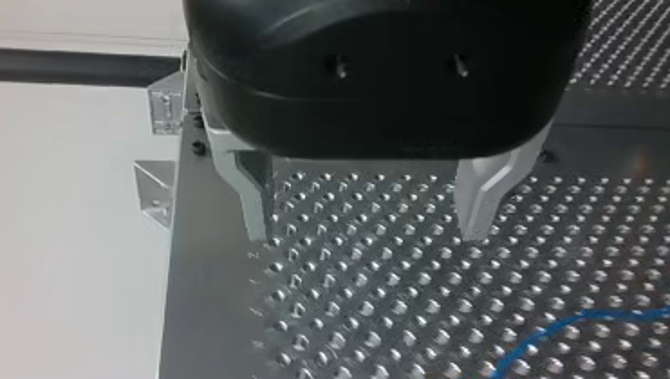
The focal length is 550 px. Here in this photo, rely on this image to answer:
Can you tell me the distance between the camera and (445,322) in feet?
1.044

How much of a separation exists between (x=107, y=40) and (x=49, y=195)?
0.644 feet

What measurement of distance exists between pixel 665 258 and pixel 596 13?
388mm

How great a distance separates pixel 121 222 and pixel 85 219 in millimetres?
24

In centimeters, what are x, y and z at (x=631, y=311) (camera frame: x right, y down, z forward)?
(18.4, 7.6, 34.3)

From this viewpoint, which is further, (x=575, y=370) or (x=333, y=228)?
(x=333, y=228)

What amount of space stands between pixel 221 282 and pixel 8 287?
13.7 cm

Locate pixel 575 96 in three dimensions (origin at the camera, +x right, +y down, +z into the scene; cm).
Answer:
(22.4, -8.7, 51.9)

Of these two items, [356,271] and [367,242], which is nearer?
[356,271]

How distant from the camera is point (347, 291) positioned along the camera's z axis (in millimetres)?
326

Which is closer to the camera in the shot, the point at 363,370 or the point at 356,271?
the point at 363,370

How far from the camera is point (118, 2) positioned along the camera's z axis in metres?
0.571

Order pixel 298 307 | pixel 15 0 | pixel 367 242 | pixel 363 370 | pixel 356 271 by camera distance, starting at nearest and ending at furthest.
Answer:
pixel 363 370, pixel 298 307, pixel 356 271, pixel 367 242, pixel 15 0

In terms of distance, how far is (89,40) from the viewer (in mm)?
520

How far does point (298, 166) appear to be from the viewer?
395 millimetres

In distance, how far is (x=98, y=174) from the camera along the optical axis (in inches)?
16.42

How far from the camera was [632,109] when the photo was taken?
1.697 feet

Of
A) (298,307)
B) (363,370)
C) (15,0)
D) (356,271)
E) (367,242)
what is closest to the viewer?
(363,370)

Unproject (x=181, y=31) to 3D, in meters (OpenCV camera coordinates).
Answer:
(-0.154, -0.158, 0.551)

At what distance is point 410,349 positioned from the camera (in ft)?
0.990

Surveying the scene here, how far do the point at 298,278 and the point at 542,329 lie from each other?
14.6 cm

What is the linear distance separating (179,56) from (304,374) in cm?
35.2

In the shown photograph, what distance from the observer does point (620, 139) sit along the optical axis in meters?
0.478
